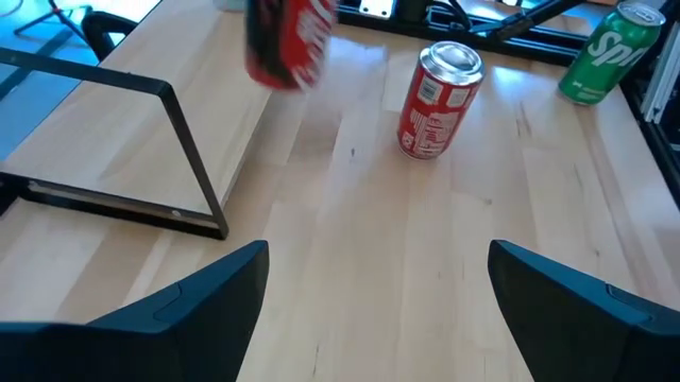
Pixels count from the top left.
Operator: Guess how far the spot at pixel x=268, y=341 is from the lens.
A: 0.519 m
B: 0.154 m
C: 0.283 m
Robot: C
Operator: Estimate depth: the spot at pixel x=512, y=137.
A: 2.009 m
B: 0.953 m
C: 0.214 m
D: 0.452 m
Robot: D
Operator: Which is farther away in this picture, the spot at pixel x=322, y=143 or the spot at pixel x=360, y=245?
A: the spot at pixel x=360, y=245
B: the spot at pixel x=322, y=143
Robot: B
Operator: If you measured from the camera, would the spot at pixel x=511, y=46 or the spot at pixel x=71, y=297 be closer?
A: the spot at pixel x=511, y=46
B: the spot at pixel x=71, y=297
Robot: B
